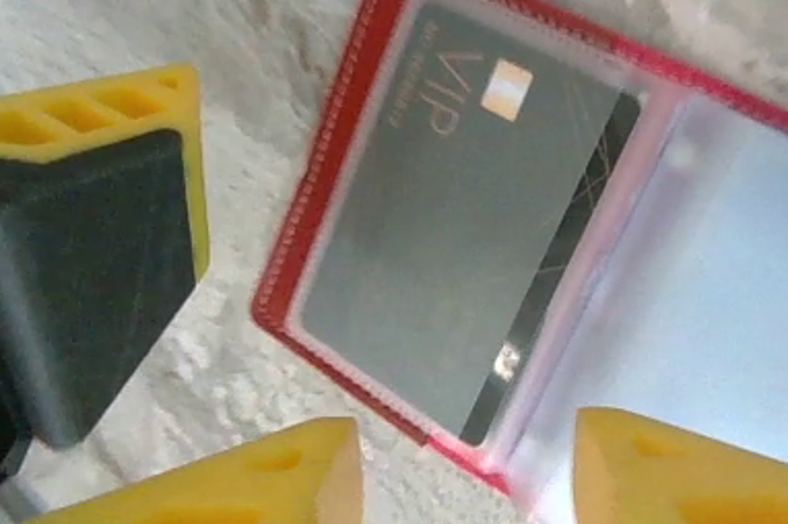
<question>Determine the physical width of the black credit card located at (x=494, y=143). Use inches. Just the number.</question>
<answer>2.2</answer>
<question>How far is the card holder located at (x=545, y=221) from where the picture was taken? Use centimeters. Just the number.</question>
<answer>17.6</answer>
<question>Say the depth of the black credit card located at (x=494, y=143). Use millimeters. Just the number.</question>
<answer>180</answer>
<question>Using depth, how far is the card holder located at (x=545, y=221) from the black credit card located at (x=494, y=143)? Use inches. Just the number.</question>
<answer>0.8</answer>
